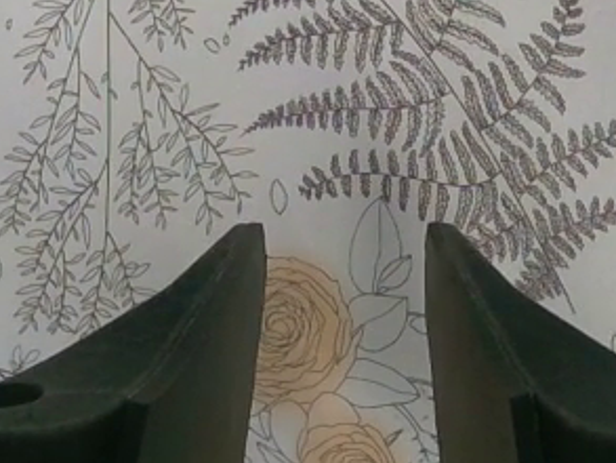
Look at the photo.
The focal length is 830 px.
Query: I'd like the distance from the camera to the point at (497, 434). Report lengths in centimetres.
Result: The estimated depth of the point at (497, 434) from the camera is 7.8 centimetres.
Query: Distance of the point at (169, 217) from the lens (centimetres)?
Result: The depth of the point at (169, 217) is 23.3 centimetres.
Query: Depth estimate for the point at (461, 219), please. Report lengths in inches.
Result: The camera sees the point at (461, 219) at a depth of 8.6 inches.
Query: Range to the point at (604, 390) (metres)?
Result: Along the camera's viewing axis, the point at (604, 390) is 0.076 metres out.
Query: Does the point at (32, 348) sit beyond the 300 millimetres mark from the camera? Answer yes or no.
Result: No.
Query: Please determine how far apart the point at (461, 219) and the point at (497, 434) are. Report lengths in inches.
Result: Measured in 3D, the distance from the point at (461, 219) to the point at (497, 434) is 5.7 inches.
